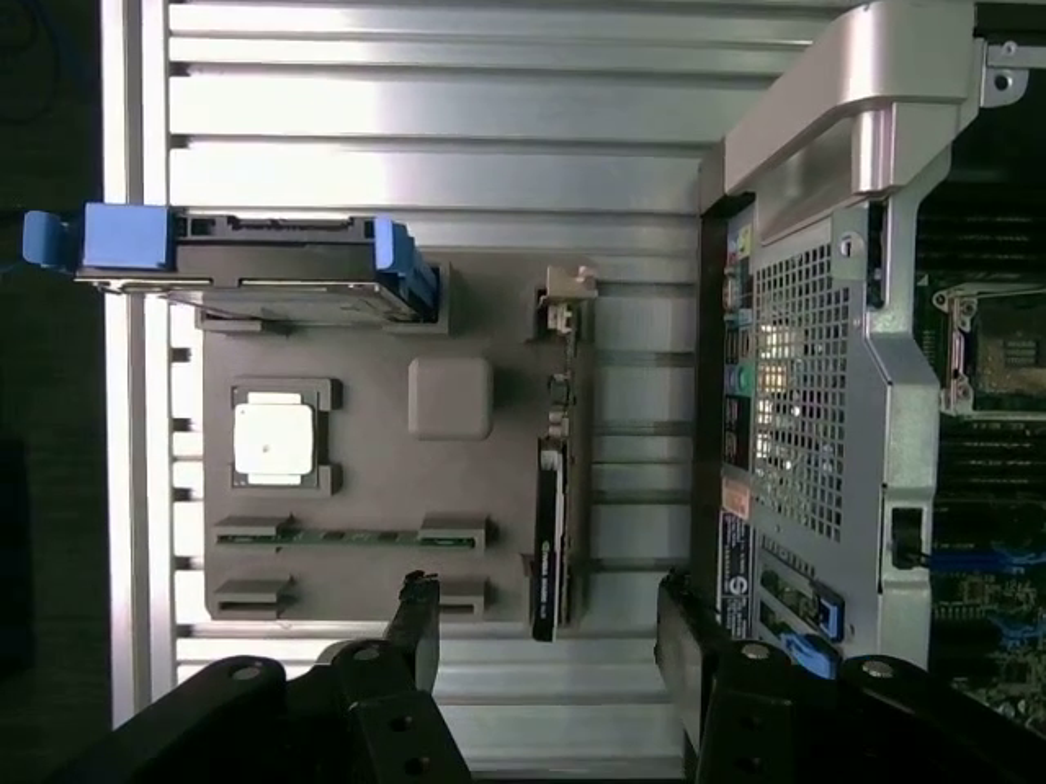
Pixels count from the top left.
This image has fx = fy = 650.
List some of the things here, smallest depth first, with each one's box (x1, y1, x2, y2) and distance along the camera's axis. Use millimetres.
silver computer case: [701, 0, 1020, 665], 244 mm
green RAM stick: [217, 531, 476, 549], 344 mm

